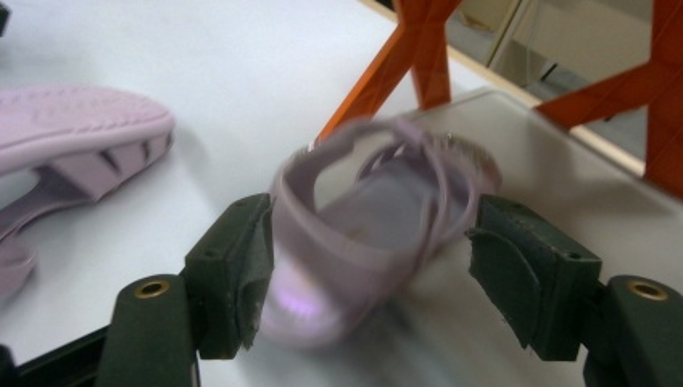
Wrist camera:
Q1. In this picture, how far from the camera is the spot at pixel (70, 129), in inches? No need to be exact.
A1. Around 6 inches.

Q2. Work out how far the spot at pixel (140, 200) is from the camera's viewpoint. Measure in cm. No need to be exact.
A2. About 20 centimetres.

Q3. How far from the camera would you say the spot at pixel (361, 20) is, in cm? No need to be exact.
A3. 43 centimetres.

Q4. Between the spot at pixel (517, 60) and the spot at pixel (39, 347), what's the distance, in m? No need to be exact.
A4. Around 1.85 metres.

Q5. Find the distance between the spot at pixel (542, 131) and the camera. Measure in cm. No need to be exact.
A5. Somewhere near 31 centimetres.

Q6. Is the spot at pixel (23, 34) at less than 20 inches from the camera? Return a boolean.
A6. true

